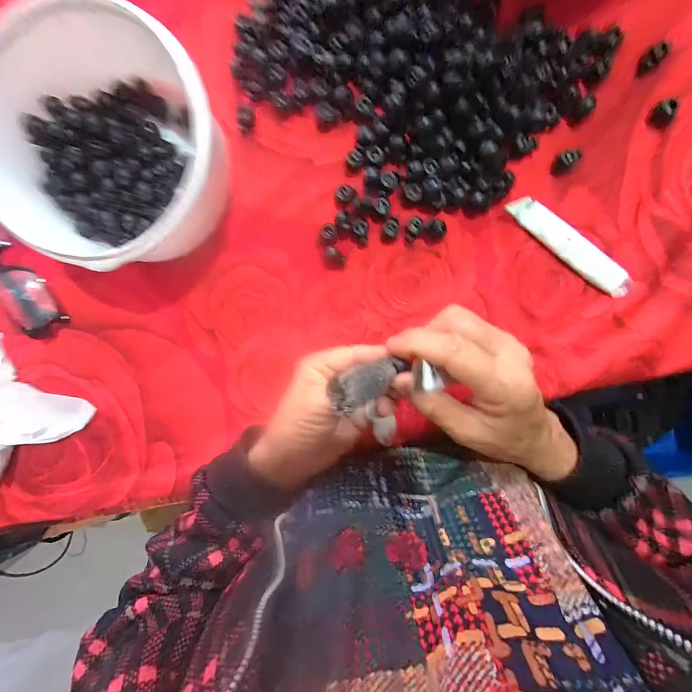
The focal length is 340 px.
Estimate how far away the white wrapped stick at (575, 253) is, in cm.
26.4
